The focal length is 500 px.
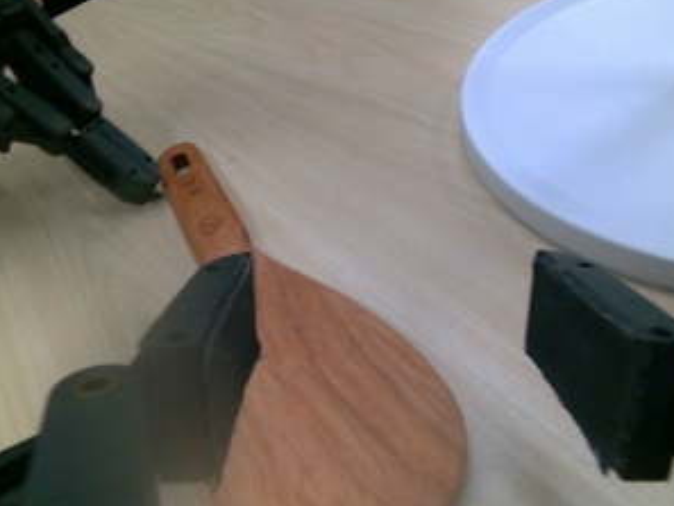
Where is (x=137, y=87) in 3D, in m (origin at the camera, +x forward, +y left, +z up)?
(0.349, 0.140, 0.116)

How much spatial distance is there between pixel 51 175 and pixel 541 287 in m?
0.297

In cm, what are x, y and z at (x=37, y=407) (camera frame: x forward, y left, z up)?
(18.3, 11.0, -5.7)

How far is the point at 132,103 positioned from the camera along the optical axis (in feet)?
1.093

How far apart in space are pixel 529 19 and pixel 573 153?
109mm

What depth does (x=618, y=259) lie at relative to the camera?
0.153m

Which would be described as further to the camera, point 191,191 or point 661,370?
point 191,191

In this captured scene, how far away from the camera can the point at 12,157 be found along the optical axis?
0.328 metres

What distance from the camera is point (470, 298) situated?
0.541 feet

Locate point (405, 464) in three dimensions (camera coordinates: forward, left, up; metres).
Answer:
(0.130, -0.018, -0.056)

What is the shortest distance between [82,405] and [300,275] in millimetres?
126

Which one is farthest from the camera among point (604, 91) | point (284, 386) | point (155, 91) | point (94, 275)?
point (155, 91)

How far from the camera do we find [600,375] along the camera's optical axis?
2.97 inches

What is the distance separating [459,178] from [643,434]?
14.6 cm

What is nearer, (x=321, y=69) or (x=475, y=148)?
(x=475, y=148)

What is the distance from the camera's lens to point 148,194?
0.793ft

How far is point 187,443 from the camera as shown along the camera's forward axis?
0.072 meters

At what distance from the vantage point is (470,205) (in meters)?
0.193

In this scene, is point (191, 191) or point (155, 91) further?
point (155, 91)

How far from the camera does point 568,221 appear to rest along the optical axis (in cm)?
16.2

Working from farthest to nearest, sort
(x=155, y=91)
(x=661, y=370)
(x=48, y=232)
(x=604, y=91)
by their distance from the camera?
(x=155, y=91), (x=48, y=232), (x=604, y=91), (x=661, y=370)

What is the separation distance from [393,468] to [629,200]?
0.379 feet
